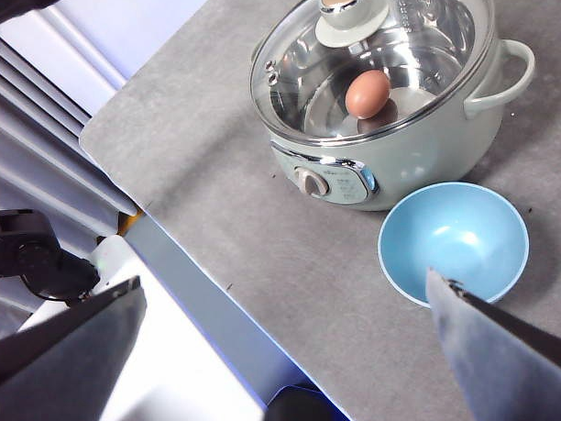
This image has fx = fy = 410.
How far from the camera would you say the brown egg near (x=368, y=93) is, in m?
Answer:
0.435 meters
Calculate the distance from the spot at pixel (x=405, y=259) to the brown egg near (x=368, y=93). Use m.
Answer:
0.178 meters
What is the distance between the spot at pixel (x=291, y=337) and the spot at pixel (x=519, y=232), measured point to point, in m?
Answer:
0.236 meters
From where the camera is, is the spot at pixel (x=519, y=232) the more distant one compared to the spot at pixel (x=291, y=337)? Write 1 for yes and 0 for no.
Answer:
0
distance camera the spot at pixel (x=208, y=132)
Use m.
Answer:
0.657 meters
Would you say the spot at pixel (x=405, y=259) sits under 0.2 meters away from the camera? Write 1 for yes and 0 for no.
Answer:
0
